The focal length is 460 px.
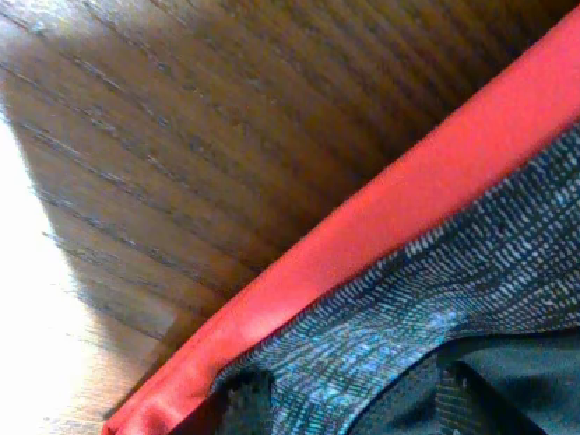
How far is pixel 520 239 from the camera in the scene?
0.230 feet

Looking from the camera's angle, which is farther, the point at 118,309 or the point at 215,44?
the point at 118,309

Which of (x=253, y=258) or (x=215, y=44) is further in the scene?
(x=253, y=258)

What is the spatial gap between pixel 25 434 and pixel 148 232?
5.3 cm

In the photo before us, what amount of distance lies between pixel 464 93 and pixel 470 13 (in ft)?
0.040

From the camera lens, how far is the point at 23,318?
0.080m

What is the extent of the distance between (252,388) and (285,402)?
0.011 meters

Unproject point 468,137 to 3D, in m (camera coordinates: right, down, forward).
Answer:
(0.026, -0.012, 0.064)

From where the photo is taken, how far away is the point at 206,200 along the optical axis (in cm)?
7.4

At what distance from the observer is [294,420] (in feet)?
0.318

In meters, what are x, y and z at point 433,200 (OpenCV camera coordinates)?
(0.022, -0.003, 0.067)

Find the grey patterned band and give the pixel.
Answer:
(559, 238)

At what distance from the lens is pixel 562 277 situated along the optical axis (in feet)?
0.255

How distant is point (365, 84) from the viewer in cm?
6.8

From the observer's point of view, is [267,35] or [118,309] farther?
[118,309]

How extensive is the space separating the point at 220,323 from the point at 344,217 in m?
0.029

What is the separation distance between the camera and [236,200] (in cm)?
7.5

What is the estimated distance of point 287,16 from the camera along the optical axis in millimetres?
61
